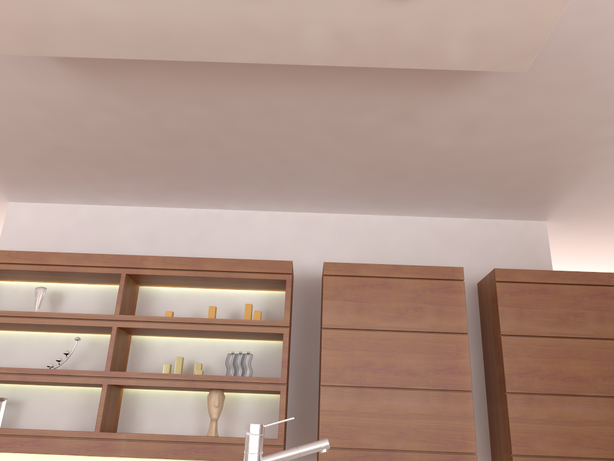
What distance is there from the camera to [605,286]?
3401 millimetres

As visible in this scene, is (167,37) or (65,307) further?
(65,307)

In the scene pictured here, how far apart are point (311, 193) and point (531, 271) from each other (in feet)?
4.98

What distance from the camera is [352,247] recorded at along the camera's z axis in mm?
3857

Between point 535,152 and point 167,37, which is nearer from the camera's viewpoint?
point 167,37

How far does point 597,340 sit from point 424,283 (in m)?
1.09

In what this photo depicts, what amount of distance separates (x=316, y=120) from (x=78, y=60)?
3.84ft

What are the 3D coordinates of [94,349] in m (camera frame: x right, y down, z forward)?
(-1.40, 0.79, 3.51)

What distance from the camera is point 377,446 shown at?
3033 mm

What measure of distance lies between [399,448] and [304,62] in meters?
2.18

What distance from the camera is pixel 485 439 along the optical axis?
3.39m

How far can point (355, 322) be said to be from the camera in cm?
329

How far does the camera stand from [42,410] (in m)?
3.38

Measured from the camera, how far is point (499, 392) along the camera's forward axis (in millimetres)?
3260

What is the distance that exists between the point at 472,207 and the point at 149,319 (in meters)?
2.31

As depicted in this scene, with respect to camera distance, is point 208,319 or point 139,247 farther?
point 139,247

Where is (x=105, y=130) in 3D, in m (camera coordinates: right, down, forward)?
(-1.12, -0.56, 2.97)

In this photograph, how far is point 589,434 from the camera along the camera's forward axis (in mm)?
3061

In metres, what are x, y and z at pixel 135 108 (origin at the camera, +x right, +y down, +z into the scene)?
(-0.89, -0.63, 2.76)

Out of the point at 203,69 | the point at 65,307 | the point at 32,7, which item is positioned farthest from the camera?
the point at 65,307

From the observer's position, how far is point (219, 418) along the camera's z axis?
11.0ft

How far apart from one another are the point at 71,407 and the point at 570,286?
326 cm

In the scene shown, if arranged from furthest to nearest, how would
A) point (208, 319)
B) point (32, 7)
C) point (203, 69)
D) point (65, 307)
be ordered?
point (65, 307) → point (208, 319) → point (203, 69) → point (32, 7)
